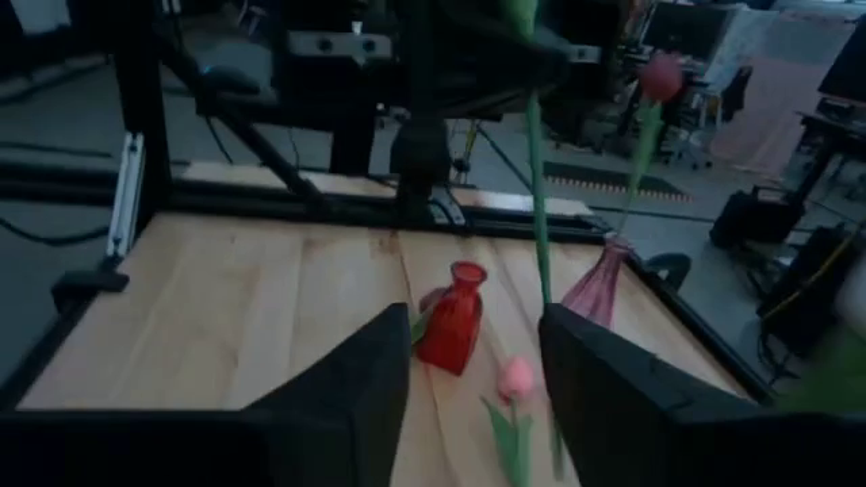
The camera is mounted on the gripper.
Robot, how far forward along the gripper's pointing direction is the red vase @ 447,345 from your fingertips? 28.3 centimetres or so.
